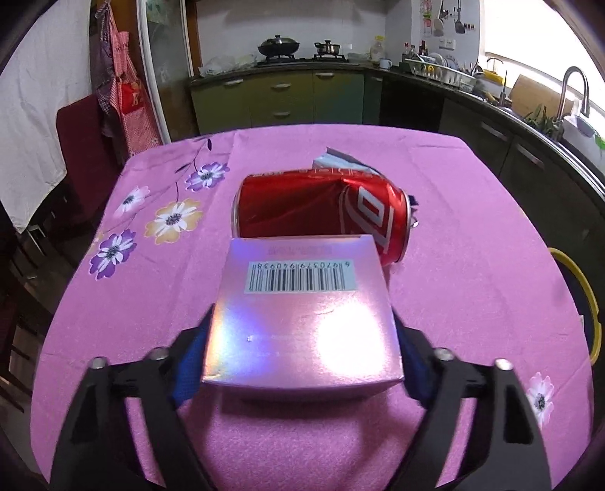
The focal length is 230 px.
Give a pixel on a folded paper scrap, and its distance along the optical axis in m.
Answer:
[340,161], 0.243 m

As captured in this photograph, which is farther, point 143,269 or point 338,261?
point 143,269

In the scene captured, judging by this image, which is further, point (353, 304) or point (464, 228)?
point (464, 228)

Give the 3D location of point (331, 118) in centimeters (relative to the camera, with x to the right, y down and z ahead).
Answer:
(23.7, -98.8, 157.5)

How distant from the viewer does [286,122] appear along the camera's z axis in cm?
155.8

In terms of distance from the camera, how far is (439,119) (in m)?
0.806

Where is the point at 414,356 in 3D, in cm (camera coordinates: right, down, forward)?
(4.3, 4.1, 7.3)

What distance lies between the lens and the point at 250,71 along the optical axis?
4.027ft

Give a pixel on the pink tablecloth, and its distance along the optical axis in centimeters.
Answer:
(473,227), 19.7 centimeters

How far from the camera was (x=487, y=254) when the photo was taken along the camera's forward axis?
6.75 inches

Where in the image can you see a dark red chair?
[79,151]

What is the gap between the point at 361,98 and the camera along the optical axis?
146.0 centimetres

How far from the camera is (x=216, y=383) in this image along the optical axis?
72 mm

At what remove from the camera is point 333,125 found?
0.333 m

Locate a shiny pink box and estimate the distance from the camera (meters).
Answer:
[303, 325], 0.087 meters

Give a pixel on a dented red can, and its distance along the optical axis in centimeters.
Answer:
[321, 212], 13.1 centimeters

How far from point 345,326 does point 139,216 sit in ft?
0.895

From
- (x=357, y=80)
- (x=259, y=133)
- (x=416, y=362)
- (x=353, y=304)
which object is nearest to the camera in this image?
(x=416, y=362)

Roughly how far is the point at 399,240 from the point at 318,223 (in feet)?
0.160

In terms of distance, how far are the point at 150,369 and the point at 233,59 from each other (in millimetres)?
2076

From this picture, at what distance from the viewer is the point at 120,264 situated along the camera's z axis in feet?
0.603

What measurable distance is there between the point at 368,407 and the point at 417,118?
128.3 cm
